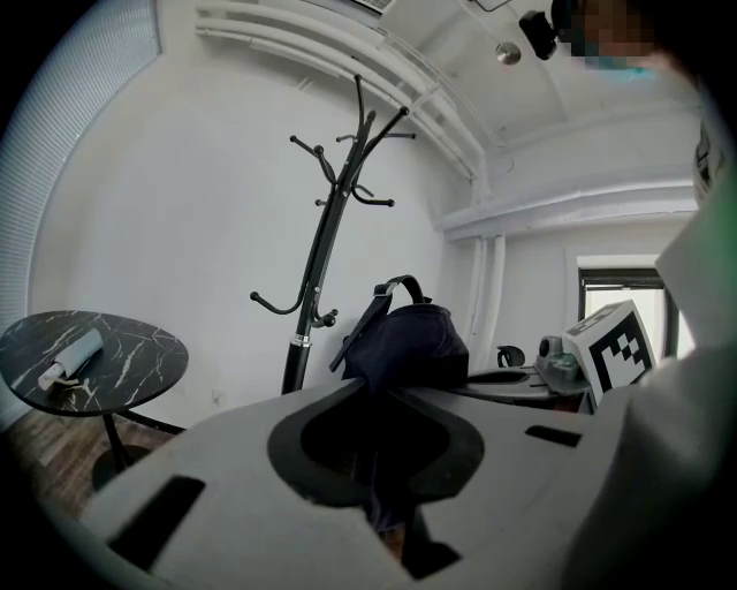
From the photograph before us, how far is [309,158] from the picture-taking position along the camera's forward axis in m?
0.944

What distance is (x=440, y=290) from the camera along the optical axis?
63.93 inches

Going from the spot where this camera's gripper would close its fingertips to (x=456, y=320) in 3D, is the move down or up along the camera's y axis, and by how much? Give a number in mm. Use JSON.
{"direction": "down", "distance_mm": 209}

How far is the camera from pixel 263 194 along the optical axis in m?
0.825

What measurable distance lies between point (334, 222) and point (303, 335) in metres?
0.273

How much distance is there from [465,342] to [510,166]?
1.825m

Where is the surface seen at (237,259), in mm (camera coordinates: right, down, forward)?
(-694, -178, 783)

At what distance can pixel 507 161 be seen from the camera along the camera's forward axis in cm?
126.3

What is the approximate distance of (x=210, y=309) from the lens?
0.713 meters

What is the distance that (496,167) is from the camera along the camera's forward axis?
133.0 centimetres

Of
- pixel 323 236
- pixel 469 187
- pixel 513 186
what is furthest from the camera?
pixel 469 187

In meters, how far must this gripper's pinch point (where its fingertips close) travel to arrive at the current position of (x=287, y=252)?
0.980

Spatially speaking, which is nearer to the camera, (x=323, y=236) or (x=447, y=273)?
(x=323, y=236)

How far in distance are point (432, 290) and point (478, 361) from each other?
0.728 meters

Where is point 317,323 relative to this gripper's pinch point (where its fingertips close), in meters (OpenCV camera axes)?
(-0.104, 0.001, 0.200)

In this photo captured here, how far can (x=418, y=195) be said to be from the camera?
1.441 meters

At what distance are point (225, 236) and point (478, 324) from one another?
185.7 cm

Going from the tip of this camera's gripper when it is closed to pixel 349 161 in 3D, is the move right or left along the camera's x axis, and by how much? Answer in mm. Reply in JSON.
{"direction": "left", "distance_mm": 61}

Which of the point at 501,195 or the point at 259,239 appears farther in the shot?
the point at 501,195

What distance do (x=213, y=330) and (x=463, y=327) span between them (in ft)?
5.974

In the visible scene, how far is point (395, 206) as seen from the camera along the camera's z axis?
4.289ft

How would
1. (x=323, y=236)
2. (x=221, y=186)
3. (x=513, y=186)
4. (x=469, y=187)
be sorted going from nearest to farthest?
(x=323, y=236), (x=221, y=186), (x=513, y=186), (x=469, y=187)

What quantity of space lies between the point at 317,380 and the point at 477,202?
2.115 meters

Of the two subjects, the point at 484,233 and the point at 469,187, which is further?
the point at 469,187

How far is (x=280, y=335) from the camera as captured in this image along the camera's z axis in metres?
0.910

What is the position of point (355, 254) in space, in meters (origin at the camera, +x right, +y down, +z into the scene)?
(-0.094, -0.264, 1.141)

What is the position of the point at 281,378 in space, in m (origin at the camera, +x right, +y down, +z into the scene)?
(-0.520, 0.505, 0.908)
